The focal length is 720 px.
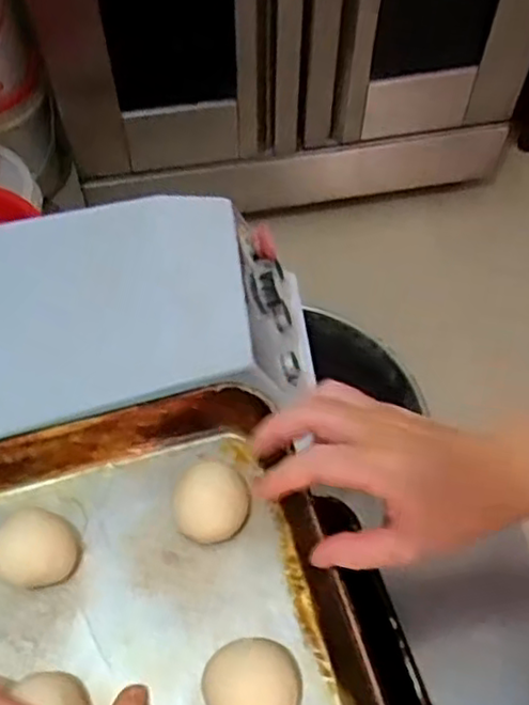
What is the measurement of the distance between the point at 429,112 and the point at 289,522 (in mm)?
1372

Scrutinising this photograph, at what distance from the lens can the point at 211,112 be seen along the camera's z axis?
4.990ft

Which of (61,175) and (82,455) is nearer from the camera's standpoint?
(82,455)

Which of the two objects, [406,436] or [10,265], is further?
[10,265]

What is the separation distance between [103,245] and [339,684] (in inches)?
18.25

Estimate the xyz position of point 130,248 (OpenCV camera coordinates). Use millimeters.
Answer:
(-132, -101, 705)

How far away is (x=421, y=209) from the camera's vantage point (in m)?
1.986

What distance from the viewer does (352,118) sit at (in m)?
1.647

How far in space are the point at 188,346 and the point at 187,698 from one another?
0.329 metres

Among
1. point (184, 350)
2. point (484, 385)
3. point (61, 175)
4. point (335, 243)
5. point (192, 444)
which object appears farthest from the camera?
point (484, 385)

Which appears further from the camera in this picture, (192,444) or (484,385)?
(484,385)

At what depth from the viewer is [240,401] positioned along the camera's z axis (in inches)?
20.01

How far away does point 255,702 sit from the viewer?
0.411m

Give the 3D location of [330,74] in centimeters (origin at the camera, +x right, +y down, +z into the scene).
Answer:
(14.2, -60.4, 159.9)

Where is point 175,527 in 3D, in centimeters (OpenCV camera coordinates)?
(-6.2, 12.1, 48.9)

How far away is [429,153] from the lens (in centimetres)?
174.6

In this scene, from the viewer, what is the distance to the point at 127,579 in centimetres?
47.5

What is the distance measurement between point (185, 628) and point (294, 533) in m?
0.096

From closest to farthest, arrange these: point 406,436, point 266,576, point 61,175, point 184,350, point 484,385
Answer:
point 406,436 < point 266,576 < point 184,350 < point 61,175 < point 484,385

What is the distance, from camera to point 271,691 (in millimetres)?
413

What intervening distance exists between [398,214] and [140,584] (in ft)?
5.498

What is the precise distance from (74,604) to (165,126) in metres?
1.248

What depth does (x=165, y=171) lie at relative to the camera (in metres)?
1.625
